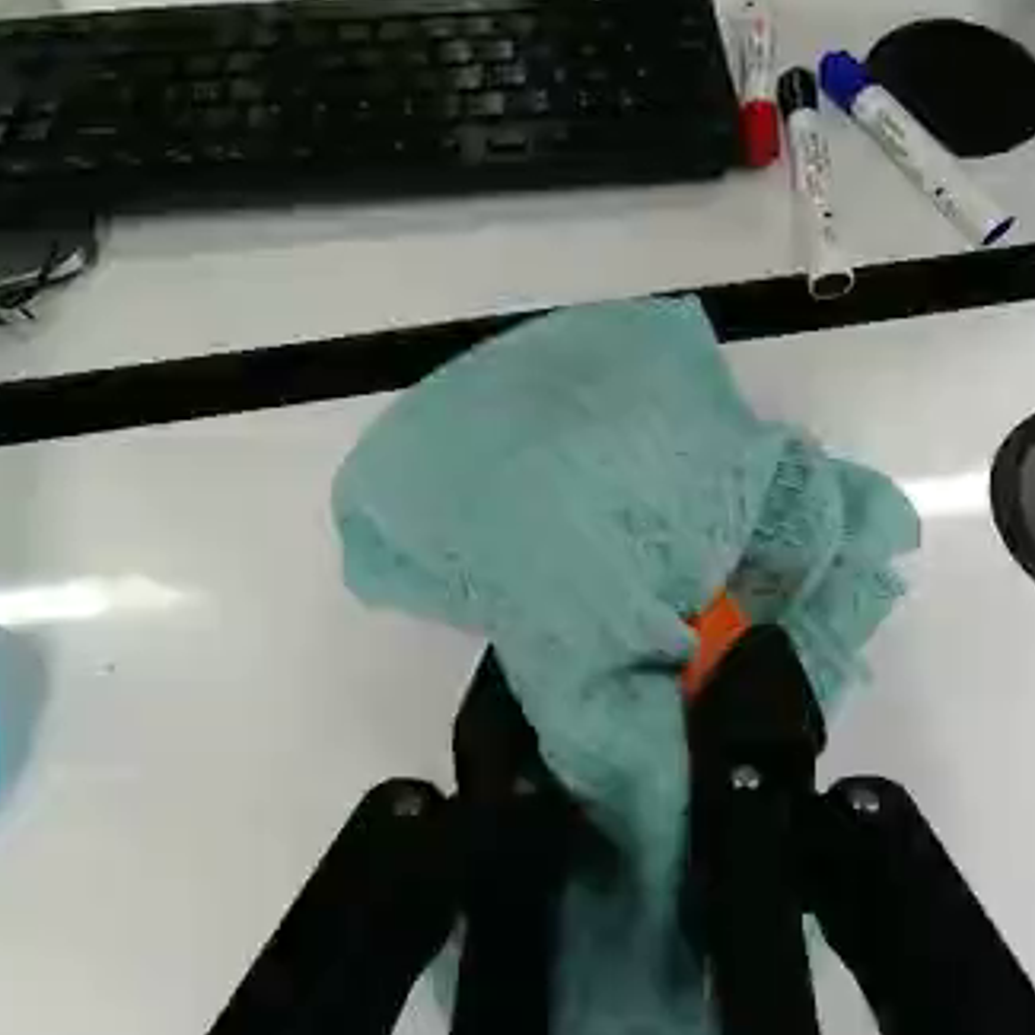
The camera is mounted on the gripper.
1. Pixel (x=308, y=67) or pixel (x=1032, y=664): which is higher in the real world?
pixel (x=308, y=67)
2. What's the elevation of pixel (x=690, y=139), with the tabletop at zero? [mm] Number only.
25
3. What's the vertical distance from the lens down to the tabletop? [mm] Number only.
275
